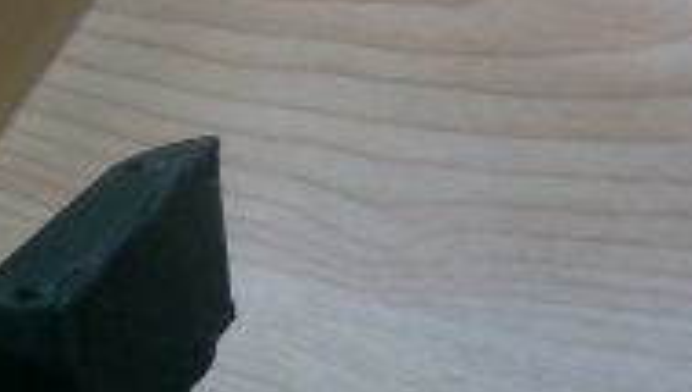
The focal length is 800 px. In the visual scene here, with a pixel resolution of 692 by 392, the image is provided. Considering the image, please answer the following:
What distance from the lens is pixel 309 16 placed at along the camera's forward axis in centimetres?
18.7

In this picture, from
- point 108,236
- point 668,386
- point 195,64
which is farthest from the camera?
point 195,64

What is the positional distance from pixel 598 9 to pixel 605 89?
0.023 metres

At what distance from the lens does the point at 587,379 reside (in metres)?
0.131

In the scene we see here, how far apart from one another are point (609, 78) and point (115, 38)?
0.377 feet

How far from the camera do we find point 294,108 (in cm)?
17.4

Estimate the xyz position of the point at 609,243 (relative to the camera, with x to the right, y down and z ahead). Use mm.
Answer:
(48, 9, 142)

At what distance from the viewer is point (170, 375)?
84mm

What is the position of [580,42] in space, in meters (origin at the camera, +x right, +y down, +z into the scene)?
(0.051, -0.033, 0.166)

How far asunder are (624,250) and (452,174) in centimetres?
3.7

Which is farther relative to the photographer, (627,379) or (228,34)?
(228,34)

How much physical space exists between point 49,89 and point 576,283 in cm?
12.5

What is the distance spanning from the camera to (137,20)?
0.197m

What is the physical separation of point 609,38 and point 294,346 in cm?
9.1

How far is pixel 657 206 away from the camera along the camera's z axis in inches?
5.64

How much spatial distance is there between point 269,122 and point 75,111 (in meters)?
0.045

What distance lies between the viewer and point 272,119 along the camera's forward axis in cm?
17.3

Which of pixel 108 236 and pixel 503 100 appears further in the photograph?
pixel 503 100

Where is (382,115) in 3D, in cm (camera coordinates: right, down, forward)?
(0.8, -1.7, 16.8)

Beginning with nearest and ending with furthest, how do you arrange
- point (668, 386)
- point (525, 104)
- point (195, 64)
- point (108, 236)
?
1. point (108, 236)
2. point (668, 386)
3. point (525, 104)
4. point (195, 64)

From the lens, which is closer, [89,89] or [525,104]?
[525,104]

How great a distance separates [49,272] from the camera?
7.1 cm

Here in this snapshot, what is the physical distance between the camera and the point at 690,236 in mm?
139
